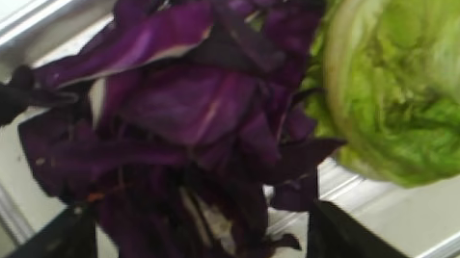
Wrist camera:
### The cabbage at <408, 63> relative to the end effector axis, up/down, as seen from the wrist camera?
up: 2.9 cm

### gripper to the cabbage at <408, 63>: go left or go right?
right

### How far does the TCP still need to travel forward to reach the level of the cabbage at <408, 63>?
6.6 cm

